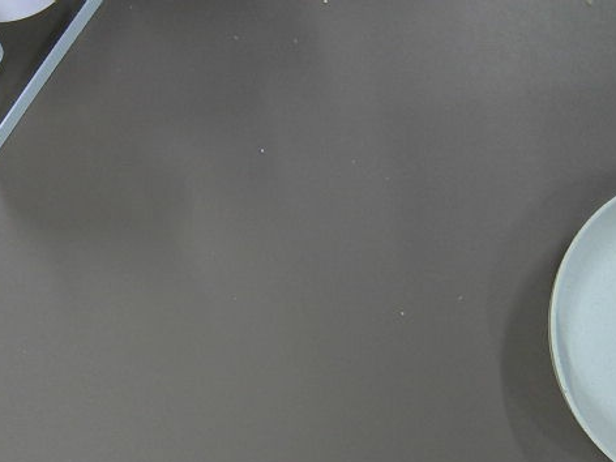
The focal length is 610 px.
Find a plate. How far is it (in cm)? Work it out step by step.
Location: (603, 292)
Edges: (601, 208), (601, 450)
Apparent span = 450 - 208 = 242 px
True span ≈ 15.1 cm
Depth = focal length · true span / apparent span = 610 · 15.1 / 242 = 38.1 cm
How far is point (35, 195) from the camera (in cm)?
38.7
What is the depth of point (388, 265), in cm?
38.9
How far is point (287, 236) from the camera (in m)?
0.389
